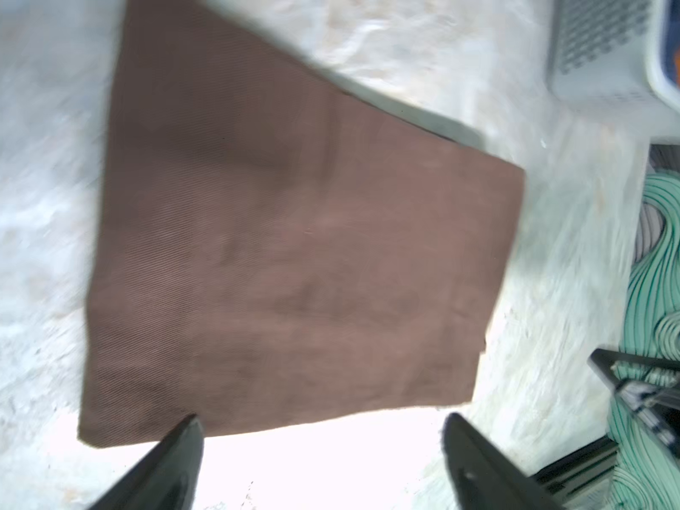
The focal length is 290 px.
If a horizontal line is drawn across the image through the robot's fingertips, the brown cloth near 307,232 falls above it.
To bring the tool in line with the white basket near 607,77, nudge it right.
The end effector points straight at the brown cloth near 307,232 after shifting 0.8 centimeters to the left and 1.3 centimeters up.
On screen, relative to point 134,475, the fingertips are higher.
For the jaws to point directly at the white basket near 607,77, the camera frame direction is up.
